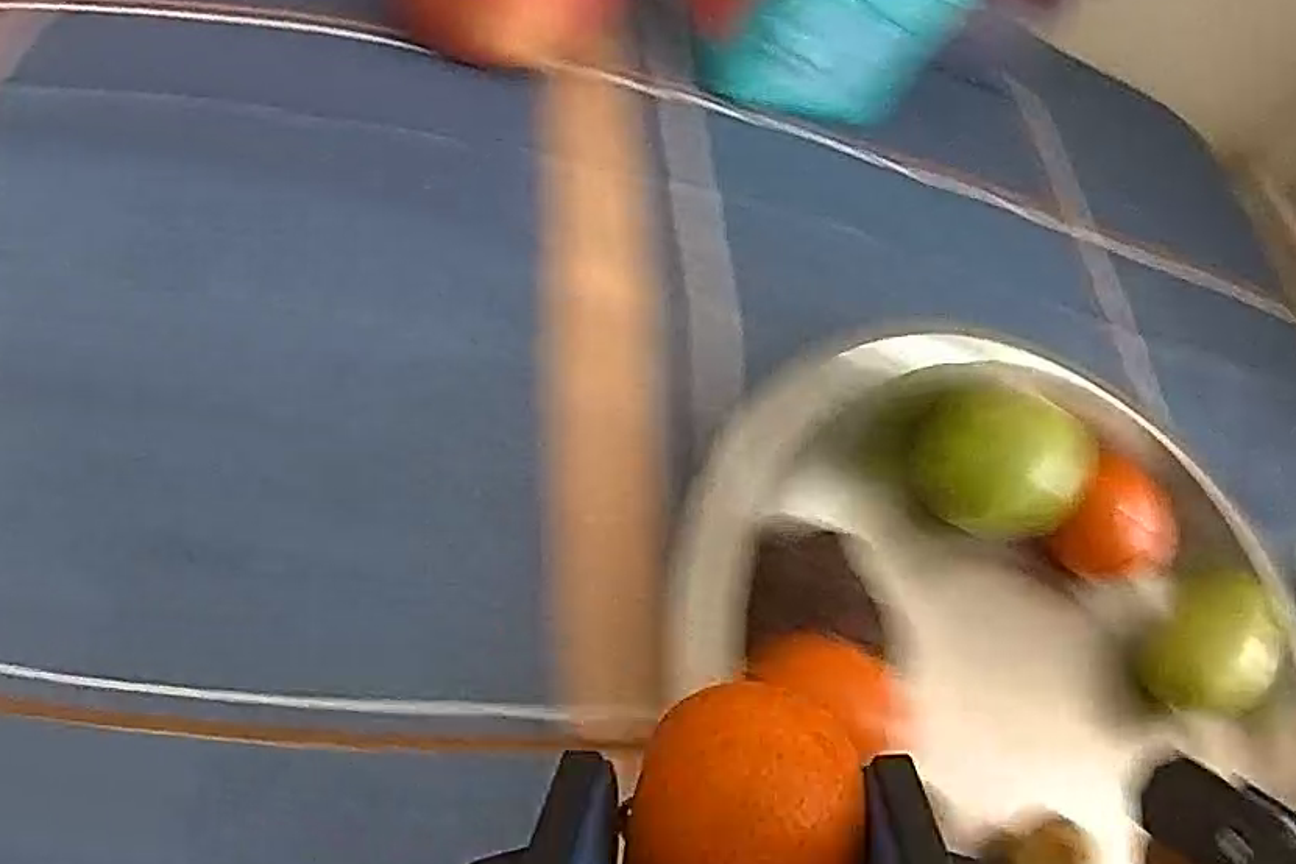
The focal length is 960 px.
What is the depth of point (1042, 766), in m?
0.260
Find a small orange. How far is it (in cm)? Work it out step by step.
Location: (747, 810)
Endpoints: (626, 824), (863, 824)
Apparent size = 863 − 626 = 237 px
Actual size ≈ 2.7 cm
Depth = focal length × actual size / apparent size = 960 × 2.7 / 237 = 10.9 cm
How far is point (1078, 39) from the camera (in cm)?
49.1
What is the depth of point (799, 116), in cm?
34.6
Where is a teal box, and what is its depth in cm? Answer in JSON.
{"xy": [816, 14], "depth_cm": 30.0}
